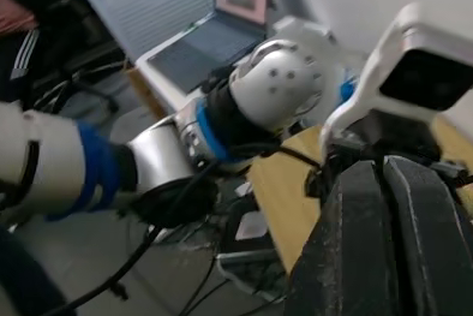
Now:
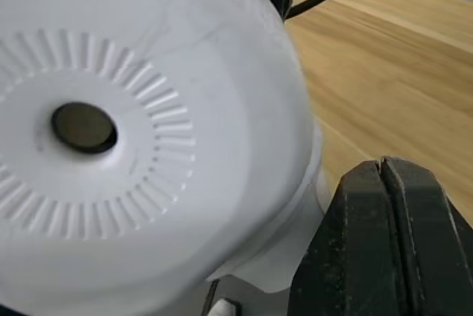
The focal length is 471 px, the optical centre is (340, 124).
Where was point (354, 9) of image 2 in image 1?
hidden
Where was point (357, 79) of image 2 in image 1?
hidden
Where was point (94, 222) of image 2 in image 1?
out of view
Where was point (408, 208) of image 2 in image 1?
on the gripper
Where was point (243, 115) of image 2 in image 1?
out of view
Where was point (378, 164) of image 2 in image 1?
on the gripper
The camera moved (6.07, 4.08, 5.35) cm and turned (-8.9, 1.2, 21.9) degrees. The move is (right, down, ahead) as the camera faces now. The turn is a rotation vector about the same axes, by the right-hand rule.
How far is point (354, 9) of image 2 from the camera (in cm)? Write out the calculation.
In image 1: hidden, so can't triangulate
Depth by eye ≈ 57.3 cm
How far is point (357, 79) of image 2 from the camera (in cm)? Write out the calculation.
In image 1: hidden, so can't triangulate
Depth by eye ≈ 51.0 cm
